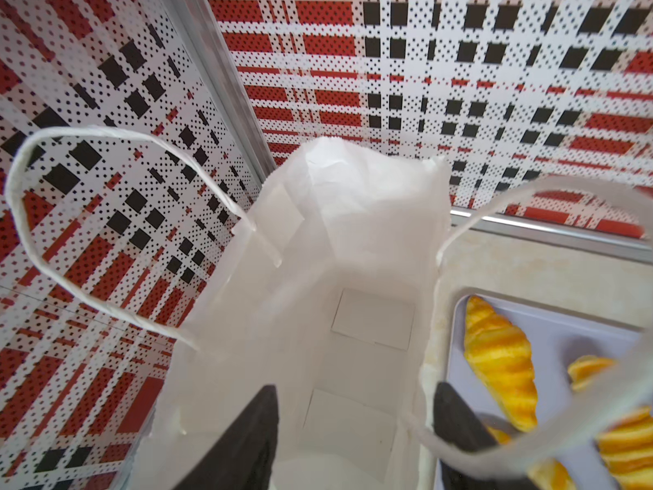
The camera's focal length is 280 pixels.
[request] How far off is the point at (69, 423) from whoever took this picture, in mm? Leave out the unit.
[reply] 342
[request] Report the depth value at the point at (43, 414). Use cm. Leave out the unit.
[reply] 31.8
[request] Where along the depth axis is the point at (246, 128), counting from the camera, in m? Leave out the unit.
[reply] 0.470
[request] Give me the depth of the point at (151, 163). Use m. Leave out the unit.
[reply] 0.368
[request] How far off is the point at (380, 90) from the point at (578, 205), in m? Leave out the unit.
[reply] 0.375
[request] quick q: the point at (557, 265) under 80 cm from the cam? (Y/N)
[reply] Y.
